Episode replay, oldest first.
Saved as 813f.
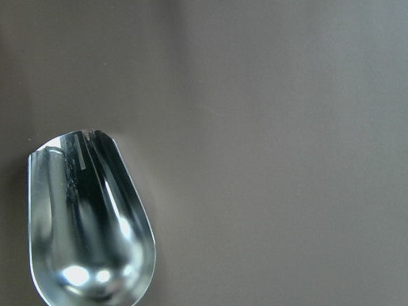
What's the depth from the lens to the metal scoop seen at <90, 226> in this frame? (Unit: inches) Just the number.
11.4
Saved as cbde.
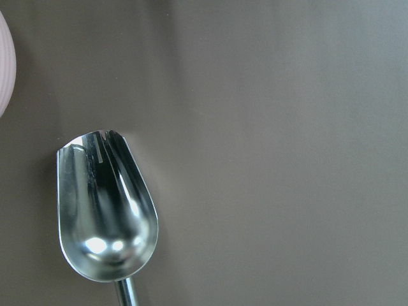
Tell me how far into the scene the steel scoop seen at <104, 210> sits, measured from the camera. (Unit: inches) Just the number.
11.7
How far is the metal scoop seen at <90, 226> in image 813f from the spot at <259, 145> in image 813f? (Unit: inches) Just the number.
6.1
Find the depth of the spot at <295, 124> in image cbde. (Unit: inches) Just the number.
12.5
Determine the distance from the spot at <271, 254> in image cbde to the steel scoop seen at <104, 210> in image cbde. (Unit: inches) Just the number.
7.5
